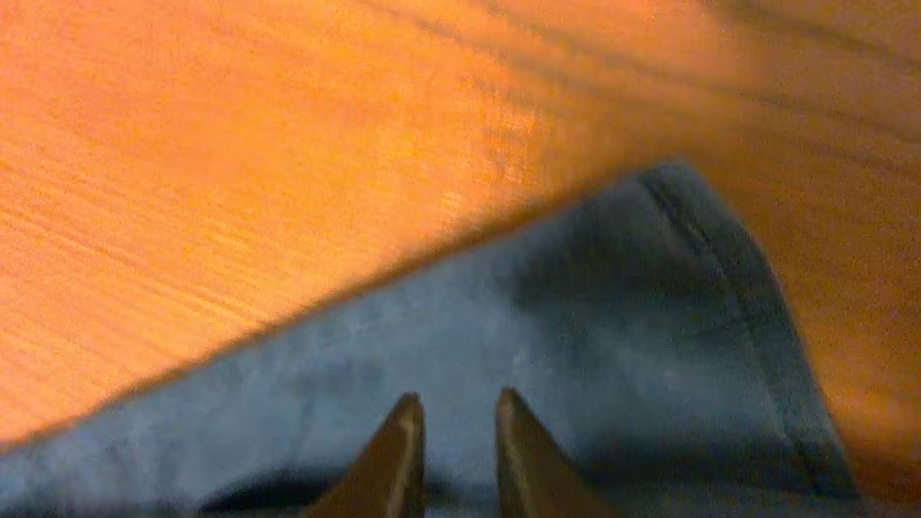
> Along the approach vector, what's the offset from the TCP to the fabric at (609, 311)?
6.2cm
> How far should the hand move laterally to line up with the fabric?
right: 5.0cm
